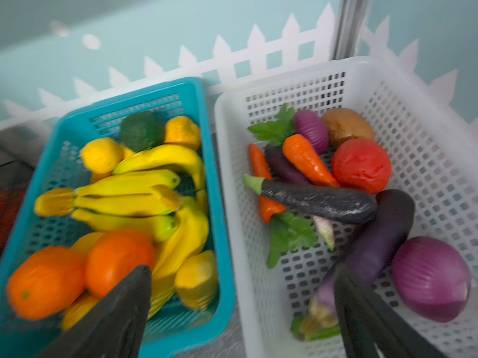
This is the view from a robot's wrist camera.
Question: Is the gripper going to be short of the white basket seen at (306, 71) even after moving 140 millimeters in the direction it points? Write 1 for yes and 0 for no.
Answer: 1

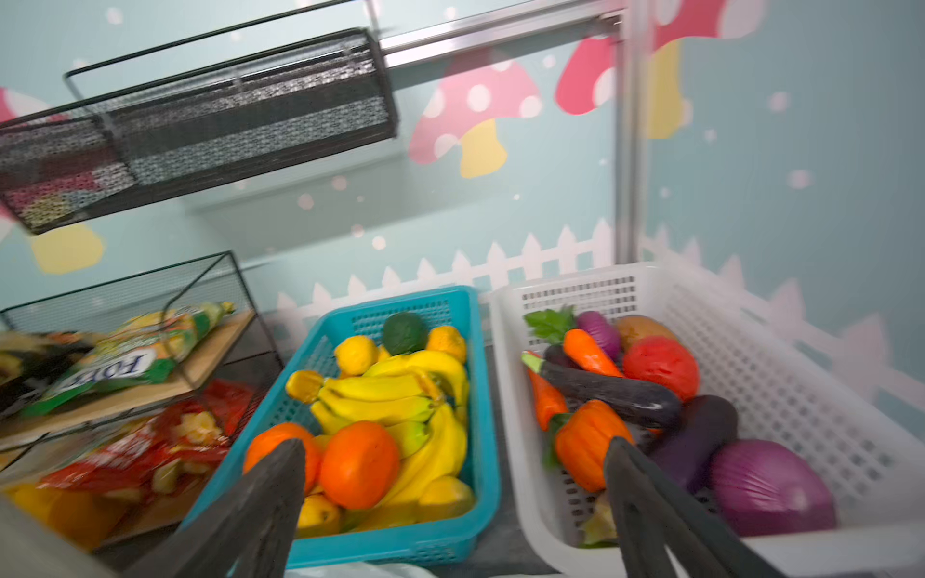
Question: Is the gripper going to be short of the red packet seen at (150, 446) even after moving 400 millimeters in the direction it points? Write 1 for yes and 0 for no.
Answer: 0

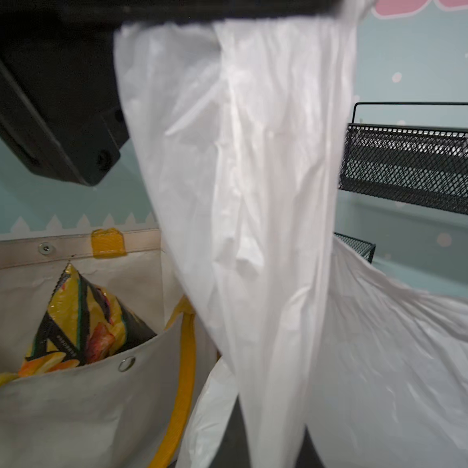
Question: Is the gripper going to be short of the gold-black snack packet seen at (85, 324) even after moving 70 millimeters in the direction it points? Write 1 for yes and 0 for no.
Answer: 1

